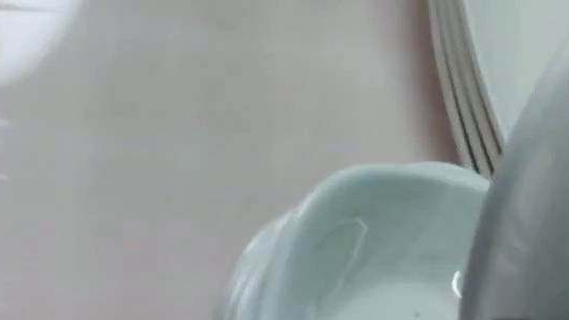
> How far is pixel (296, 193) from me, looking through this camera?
34.2 cm
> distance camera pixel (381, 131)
36.6 cm
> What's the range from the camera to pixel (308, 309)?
24.5 cm
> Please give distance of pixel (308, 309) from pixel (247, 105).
11.8 cm
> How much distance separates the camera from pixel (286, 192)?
34.0 cm
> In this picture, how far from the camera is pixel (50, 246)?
29.8 cm
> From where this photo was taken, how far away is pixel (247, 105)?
34.6 cm
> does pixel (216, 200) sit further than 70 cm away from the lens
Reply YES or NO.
NO
